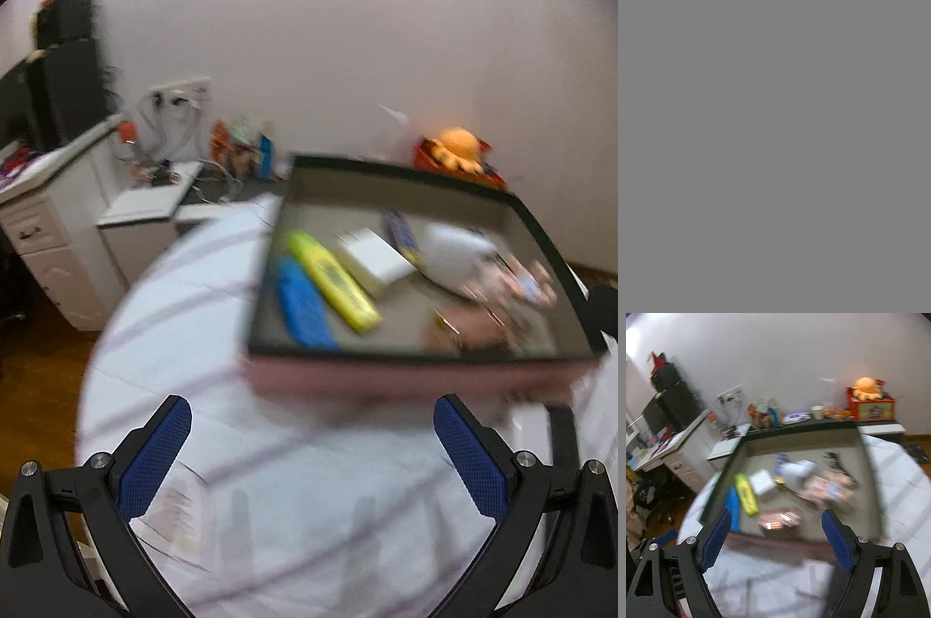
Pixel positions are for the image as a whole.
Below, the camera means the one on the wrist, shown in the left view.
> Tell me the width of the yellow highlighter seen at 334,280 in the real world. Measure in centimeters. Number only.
2.8
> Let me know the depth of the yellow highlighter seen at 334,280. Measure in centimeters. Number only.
22.3
